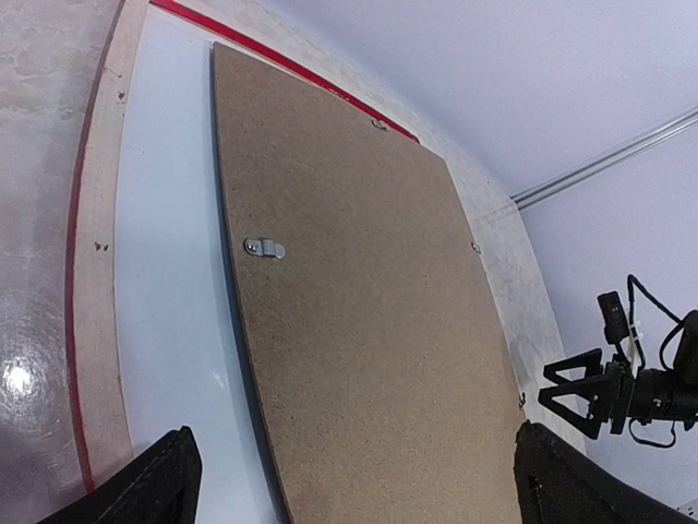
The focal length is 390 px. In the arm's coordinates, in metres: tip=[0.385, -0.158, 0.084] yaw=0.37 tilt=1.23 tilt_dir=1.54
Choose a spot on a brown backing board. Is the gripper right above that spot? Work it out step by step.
Brown backing board: at (374, 337)
Where the gripper would land: (227, 461)
Error right in the picture ≈ 0.077 m
Error up in the picture ≈ 0.074 m
Picture right, in the arm's axes = (cos(yaw), sin(yaw)) = (cos(0.37), sin(0.37)) = (0.932, 0.362)
Picture up, in the arm's axes = (-sin(yaw), cos(yaw)) = (-0.362, 0.932)
Move = error right · picture right + error up · picture up = 0.077 · (0.932, 0.362) + 0.074 · (-0.362, 0.932) = (0.045, 0.097) m
Goal = tip + move = (0.385, -0.158) + (0.045, 0.097) = (0.430, -0.061) m
Length of the move = √(0.045² + 0.097²) = 0.107 m
Lined up (within 0.02 m)? 0.107 ≥ 0.02, so no
